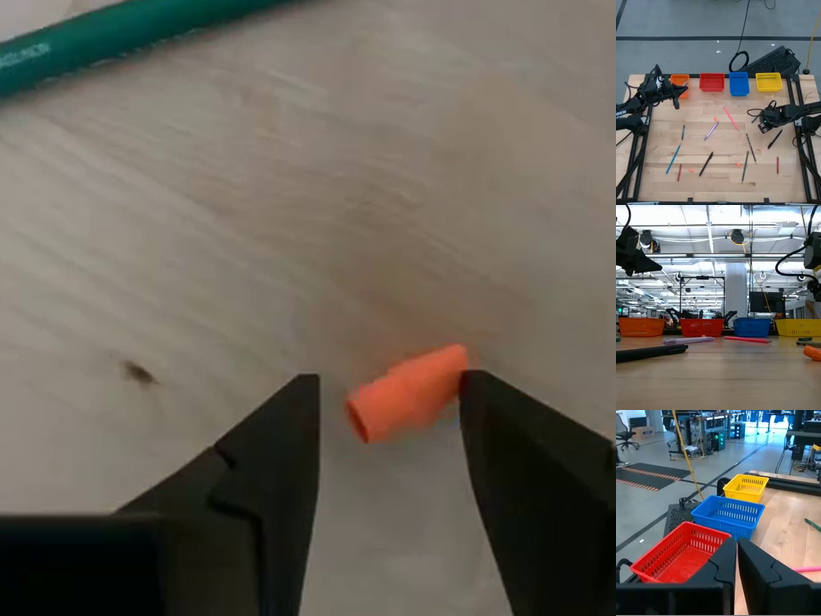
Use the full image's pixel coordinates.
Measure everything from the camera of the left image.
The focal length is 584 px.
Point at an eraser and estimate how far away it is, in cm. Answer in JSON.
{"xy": [406, 396], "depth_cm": 10.6}
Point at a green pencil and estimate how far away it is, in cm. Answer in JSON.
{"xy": [115, 36], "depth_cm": 9.8}
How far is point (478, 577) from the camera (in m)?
0.117
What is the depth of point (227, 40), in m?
0.103
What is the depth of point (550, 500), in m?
0.071
